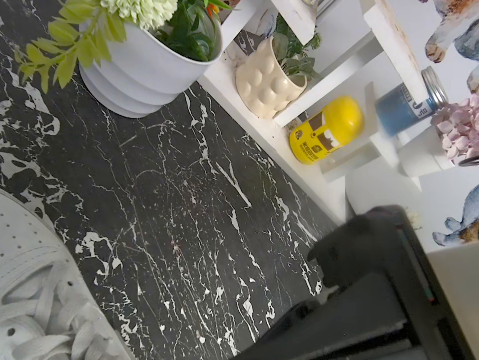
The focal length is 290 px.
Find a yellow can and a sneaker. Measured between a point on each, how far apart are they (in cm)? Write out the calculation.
Yellow can: pixel (333, 127), depth ≈ 48.5 cm
Sneaker: pixel (7, 356), depth ≈ 15.2 cm
Offset across the image ≈ 35.5 cm
Depth offset = 48.5 - 15.2 = 33.3 cm
Straight-line distance = sqrt(offset across the image^2 + depth offset^2) = sqrt(35.5^2 + 33.3^2) = 48.7 cm
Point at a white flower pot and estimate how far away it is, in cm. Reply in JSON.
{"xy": [266, 89], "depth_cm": 45.5}
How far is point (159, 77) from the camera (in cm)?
26.6
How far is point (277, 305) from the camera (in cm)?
40.3
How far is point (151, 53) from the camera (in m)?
0.240
